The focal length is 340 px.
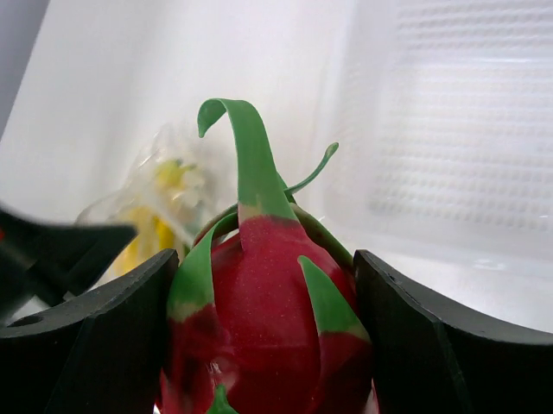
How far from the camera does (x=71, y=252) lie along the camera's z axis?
293 millimetres

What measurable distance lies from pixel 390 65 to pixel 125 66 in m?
0.413

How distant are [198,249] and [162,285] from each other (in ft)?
0.056

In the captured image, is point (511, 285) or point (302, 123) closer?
point (511, 285)

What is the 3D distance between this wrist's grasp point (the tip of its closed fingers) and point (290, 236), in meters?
0.030

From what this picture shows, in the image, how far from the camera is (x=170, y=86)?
20.00 inches

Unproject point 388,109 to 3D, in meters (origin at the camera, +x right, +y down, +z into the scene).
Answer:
(0.132, -0.119, 0.398)

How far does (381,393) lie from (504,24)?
1.380 ft

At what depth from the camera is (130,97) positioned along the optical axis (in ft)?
1.739

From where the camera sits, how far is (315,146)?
41.9 centimetres

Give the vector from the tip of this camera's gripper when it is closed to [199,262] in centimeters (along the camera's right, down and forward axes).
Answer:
(-2.3, -0.2, -3.3)

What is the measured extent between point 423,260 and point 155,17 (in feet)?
1.789

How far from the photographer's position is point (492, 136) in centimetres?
35.8

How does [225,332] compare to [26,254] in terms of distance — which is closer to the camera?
[225,332]

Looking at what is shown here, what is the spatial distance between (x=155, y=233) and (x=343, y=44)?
0.337 meters

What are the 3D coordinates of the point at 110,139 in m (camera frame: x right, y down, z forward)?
(-0.261, -0.111, 0.527)

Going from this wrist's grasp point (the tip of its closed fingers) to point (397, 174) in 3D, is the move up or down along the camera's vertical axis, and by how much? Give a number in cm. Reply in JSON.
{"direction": "up", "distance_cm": 6.0}

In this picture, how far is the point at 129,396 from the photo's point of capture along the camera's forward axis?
9.0 cm

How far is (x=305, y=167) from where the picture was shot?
0.419m

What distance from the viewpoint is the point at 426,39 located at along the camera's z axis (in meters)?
0.389

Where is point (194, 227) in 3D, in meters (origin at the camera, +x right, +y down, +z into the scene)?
(-0.103, 0.022, 0.428)

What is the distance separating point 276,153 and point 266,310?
0.345 meters

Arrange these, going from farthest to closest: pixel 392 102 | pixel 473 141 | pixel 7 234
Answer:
pixel 392 102 > pixel 473 141 > pixel 7 234

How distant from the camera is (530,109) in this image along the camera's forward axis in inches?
13.80

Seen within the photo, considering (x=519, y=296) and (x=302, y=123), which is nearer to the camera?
(x=519, y=296)

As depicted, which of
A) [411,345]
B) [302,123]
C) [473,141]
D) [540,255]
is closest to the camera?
[411,345]

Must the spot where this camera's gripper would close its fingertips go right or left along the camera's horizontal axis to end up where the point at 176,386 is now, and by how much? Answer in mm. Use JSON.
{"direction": "left", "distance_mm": 27}
